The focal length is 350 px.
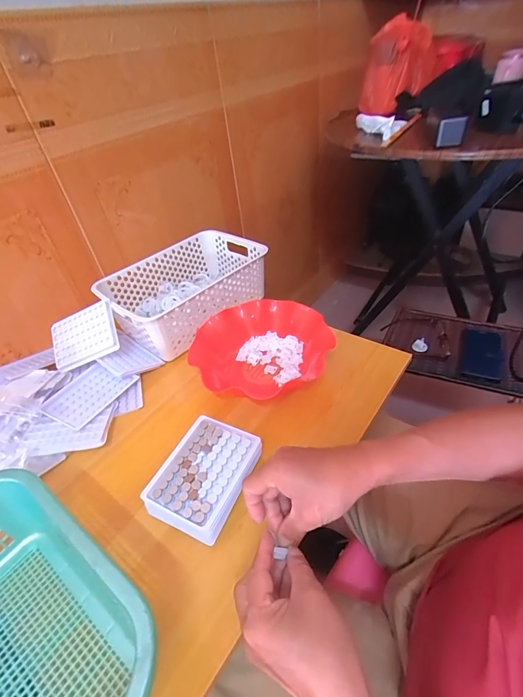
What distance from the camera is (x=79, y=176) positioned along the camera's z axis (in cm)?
62.4

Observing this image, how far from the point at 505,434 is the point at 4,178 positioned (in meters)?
0.760

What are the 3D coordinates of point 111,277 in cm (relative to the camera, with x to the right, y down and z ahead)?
(-29.9, -14.2, 68.7)

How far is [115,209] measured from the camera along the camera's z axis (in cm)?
70.9

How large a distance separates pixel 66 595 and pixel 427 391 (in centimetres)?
103.4

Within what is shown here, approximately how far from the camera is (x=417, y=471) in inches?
13.27

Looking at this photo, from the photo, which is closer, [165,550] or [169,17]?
[165,550]

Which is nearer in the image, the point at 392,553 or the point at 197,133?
the point at 392,553

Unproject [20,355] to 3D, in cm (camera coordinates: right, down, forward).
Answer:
(-45.8, 1.4, 65.7)

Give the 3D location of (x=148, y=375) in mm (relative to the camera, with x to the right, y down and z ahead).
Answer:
(-203, 48, 623)

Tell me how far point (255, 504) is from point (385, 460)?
139 millimetres

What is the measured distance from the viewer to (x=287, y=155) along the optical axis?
122.1cm

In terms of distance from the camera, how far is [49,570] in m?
0.399

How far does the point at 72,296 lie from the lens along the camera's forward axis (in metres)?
0.703

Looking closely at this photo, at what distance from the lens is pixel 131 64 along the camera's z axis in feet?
2.194

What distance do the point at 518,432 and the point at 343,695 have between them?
0.881ft

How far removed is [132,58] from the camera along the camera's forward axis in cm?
66.7

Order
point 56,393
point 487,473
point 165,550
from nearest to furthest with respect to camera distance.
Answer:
point 487,473
point 165,550
point 56,393

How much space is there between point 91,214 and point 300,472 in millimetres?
628

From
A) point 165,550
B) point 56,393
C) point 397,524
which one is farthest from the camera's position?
point 56,393

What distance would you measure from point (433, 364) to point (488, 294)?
3.642ft

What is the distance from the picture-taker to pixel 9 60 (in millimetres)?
499

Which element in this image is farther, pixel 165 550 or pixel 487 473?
pixel 165 550
